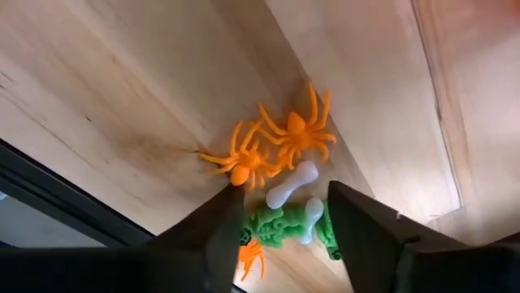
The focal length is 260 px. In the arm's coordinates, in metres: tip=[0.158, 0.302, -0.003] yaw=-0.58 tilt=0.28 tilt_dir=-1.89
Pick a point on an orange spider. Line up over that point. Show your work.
Orange spider: pixel (302, 137)
Spot straight below the gripper: (290, 191)
Gap right in the image ~ 0.004 m
Gap up in the image ~ 0.025 m
Image right, in the arm's axes = (cos(yaw), sin(yaw)) = (cos(-0.58), sin(-0.58)) = (0.836, -0.548)
Image up, in the arm's axes = (-sin(yaw), cos(yaw)) = (0.548, 0.836)
Move = gap right * image right + gap up * image up = 0.004 * (0.836, -0.548) + 0.025 * (0.548, 0.836) = (0.017, 0.019) m
New position = tip + move = (0.158, 0.302) + (0.017, 0.019) = (0.175, 0.321) m
Length of the move = sqrt(0.017**2 + 0.019**2) = 0.025 m
Already lined up (within 0.02 m)? 0.025 >= 0.02, so no
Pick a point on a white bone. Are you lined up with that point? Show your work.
White bone: pixel (304, 175)
Spot straight below the gripper: (290, 191)
Gap right in the image ~ 0.005 m
Gap up in the image ~ 0.008 m
Image right, in the arm's axes = (cos(yaw), sin(yaw)) = (cos(-0.58), sin(-0.58)) = (0.836, -0.548)
Image up, in the arm's axes = (-sin(yaw), cos(yaw)) = (0.548, 0.836)
Move = gap right * image right + gap up * image up = 0.005 * (0.836, -0.548) + 0.008 * (0.548, 0.836) = (0.009, 0.004) m
New position = tip + move = (0.158, 0.302) + (0.009, 0.004) = (0.167, 0.306) m
Length of the move = sqrt(0.009**2 + 0.004**2) = 0.010 m
Lined up (within 0.02 m)? 0.010 < 0.02, so yes
